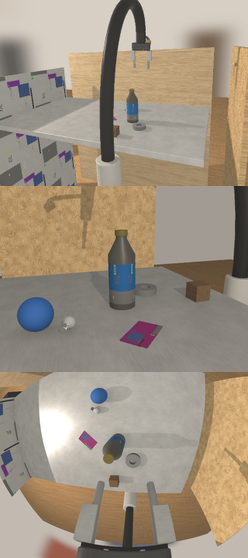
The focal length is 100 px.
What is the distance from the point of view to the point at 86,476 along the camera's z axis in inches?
21.50

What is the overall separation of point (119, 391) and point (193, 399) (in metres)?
0.322

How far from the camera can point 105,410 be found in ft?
1.220

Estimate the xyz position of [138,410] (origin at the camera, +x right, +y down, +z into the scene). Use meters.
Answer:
(0.060, -0.221, 0.361)

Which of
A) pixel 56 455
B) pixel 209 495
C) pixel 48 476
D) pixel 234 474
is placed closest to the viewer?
pixel 234 474

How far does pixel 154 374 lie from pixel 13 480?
1105mm

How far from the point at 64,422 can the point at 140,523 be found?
274.0 cm

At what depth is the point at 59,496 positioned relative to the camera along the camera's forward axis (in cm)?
216.0

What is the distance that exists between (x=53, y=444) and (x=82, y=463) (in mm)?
215

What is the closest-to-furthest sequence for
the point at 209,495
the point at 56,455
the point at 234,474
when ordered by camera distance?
the point at 234,474, the point at 209,495, the point at 56,455

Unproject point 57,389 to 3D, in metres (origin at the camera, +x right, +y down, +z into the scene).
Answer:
(-0.325, -0.369, 0.317)

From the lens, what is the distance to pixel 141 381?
298 millimetres

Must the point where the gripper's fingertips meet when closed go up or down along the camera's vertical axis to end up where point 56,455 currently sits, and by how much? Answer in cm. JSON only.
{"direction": "up", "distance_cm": 8.4}

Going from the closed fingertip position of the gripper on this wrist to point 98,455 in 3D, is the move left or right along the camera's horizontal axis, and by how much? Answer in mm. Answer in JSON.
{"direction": "left", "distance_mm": 128}

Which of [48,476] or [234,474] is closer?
[234,474]

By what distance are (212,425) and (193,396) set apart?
21.9 centimetres

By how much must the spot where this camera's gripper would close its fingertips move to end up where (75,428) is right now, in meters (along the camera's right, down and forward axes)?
(-0.233, -0.202, 0.260)

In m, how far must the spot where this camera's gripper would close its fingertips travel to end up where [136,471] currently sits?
0.349

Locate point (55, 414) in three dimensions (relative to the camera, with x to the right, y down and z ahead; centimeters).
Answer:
(-34.6, -25.8, 38.1)

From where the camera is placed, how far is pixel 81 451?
47.3 cm

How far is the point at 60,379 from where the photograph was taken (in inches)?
11.46

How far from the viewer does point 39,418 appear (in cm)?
39.2

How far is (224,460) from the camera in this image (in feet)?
0.989

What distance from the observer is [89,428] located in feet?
1.361

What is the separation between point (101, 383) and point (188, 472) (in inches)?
23.89

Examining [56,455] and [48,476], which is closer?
[56,455]
